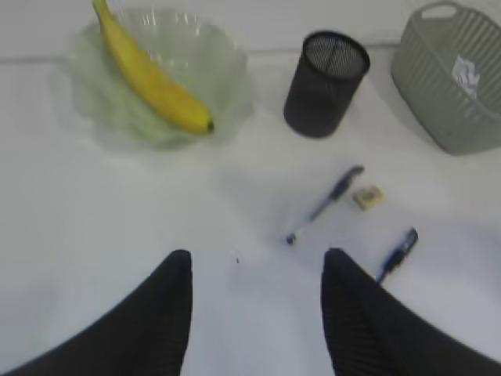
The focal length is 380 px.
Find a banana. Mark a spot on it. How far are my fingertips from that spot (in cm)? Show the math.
Where the fingertips would meet: at (258, 276), depth ~ 12.0 cm
Banana: at (167, 98), depth ~ 44.8 cm
Ahead = object depth - fingertip depth = 44.8 - 12.0 = 32.8 cm
Right of the fingertips ~ -9.9 cm
Down from the fingertips ~ -12.1 cm
Distance = sqrt(ahead**2 + right**2 + down**2) = sqrt(32.8**2 + (-9.9)**2 + (-12.1)**2) = 36.3 cm
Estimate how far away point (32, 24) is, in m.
0.528
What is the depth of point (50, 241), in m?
0.379
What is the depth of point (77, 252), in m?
0.378
